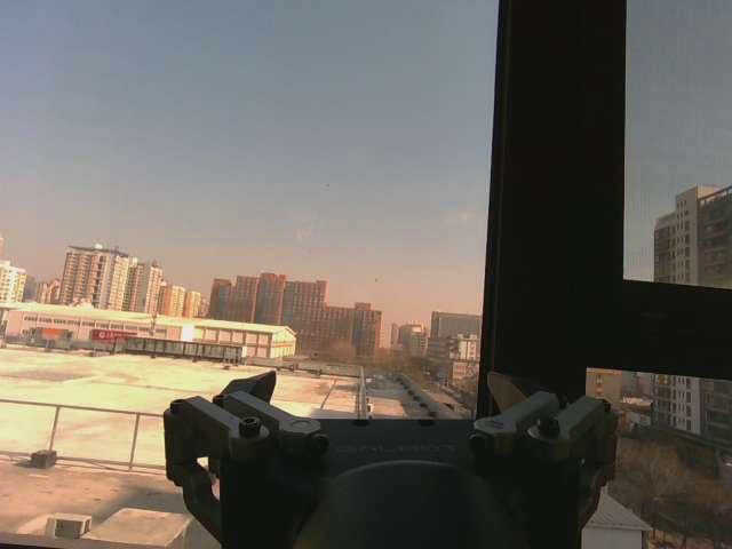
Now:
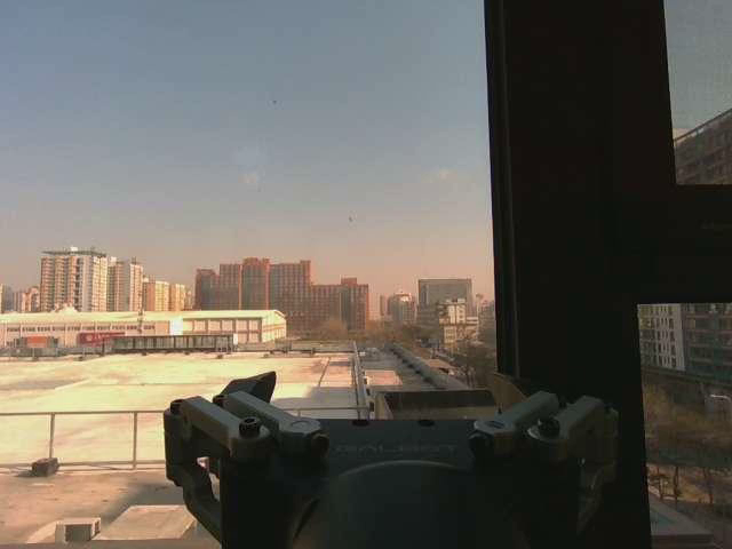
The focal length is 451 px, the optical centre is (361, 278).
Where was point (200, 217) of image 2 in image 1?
[225, 229]
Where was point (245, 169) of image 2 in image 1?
[274, 188]
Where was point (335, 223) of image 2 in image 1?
[356, 249]
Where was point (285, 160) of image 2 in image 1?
[314, 183]
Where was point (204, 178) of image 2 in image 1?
[233, 192]
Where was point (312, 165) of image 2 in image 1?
[340, 190]
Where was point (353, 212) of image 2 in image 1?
[375, 240]
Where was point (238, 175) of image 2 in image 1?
[267, 192]
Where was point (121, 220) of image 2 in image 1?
[148, 223]
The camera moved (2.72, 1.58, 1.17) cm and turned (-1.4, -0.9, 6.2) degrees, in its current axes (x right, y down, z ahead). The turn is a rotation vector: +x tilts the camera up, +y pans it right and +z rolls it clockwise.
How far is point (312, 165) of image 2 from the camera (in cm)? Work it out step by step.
In image 1: (340, 190)
Lens distortion: small
With the camera's turn undone = (340, 190) rotated by (1.4, 0.9, -6.2) degrees = (337, 181)
Disparity in x = 337 - 312 = 25 px
Pixels from centre = 337 - 361 = -24 px
Depth = (focal length · move right - pixels from centre · move ahead) / disparity = (451 · 2.72 - (-24) · 1.17) / 25 = (1226.72 - (-28.08)) / 25 = 1254.8 / 25 = 50.2 cm
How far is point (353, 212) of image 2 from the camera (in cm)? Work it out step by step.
In image 1: (375, 240)
Lens distortion: small
With the camera's turn undone = (375, 240) rotated by (1.4, 0.9, -6.2) degrees = (377, 227)
Disparity in x = 377 - 353 = 24 px
Pixels from centre = 377 - 361 = 16 px
Depth = (focal length · move right - pixels from centre · move ahead) / disparity = (451 · 2.72 - 16 · 1.17) / 24 = (1226.72 - 18.72) / 24 = 1208 / 24 = 50.3 cm
